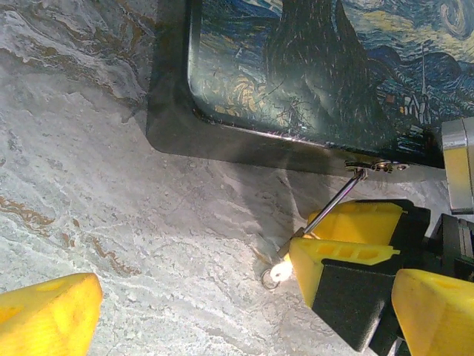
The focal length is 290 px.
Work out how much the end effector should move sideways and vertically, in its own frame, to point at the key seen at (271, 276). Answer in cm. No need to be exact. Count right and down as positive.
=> (2, 8)
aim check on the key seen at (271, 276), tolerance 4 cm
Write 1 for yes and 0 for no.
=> 0
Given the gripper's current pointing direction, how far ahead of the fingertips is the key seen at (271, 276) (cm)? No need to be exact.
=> 9
